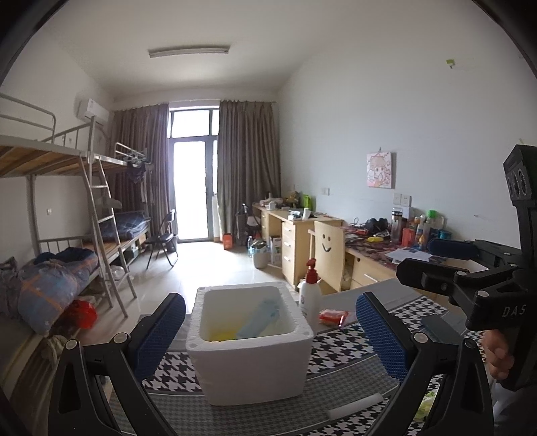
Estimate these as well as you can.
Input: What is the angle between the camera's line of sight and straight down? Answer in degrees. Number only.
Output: 79
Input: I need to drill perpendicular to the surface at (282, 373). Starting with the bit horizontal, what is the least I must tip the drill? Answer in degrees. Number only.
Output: 0
